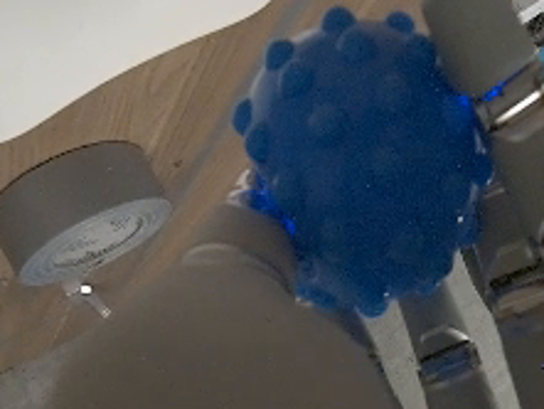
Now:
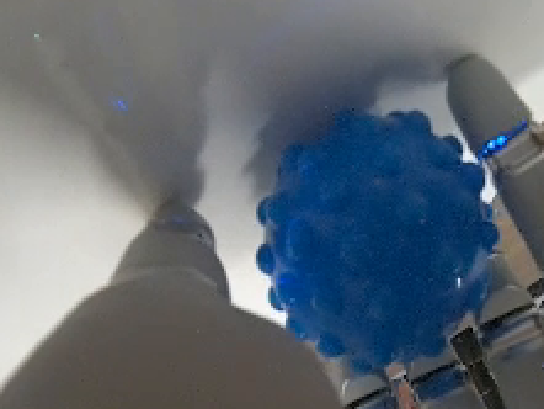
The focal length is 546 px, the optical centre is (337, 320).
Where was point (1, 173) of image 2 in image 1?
out of view
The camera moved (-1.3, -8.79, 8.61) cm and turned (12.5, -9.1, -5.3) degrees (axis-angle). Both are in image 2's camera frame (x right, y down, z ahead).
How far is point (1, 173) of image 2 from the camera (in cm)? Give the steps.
In image 1: out of view, so can't triangulate
Estimated depth ≈ 9.4 cm
